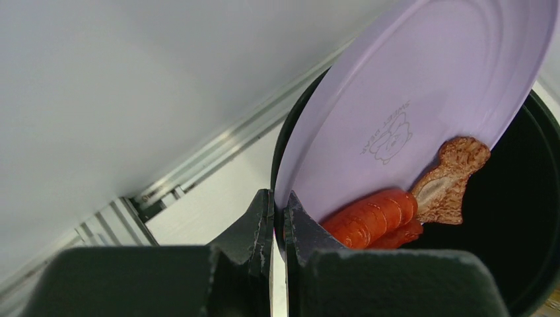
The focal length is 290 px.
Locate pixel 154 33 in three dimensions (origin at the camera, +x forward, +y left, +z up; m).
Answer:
(0.262, 0.114, 0.117)

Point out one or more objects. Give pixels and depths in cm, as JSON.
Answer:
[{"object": "plate", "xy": [409, 86], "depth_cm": 15.9}]

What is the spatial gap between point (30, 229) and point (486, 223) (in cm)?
57.2

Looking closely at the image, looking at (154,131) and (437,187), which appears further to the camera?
(154,131)

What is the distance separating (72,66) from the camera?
242mm

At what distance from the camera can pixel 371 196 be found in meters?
0.204

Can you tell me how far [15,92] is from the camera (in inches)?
9.08

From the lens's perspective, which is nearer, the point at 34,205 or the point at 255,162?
the point at 34,205

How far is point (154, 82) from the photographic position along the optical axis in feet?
1.032

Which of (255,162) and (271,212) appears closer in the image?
(271,212)

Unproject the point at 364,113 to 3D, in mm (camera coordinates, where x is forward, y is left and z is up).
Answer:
(150, -44, 25)

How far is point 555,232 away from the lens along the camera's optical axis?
0.221 metres

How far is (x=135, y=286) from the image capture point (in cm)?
3.1

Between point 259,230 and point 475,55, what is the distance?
17.3 cm

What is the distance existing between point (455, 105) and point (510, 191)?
0.123 metres

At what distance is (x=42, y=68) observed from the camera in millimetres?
228

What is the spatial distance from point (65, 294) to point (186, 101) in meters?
0.373

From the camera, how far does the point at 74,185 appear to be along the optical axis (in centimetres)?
38.3
